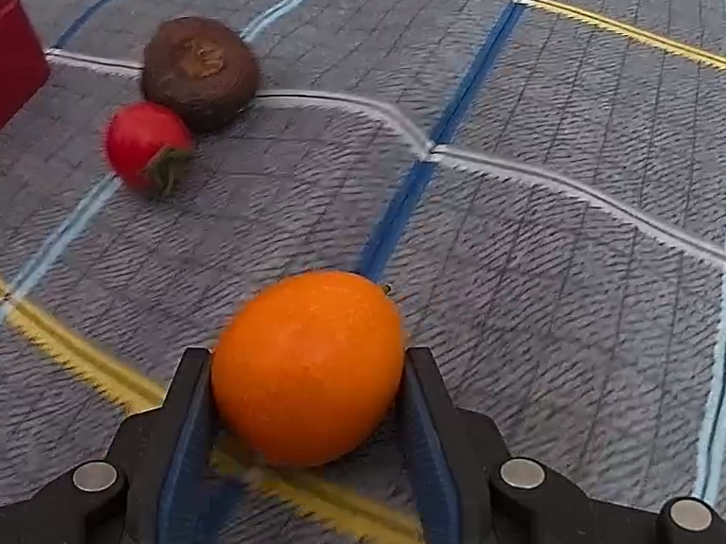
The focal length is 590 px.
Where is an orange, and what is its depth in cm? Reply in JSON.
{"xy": [308, 366], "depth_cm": 10.0}
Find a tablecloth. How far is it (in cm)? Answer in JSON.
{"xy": [642, 161], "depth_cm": 16.8}
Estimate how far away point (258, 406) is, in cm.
10.1
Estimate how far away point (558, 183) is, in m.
0.165
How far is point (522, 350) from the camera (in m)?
0.132
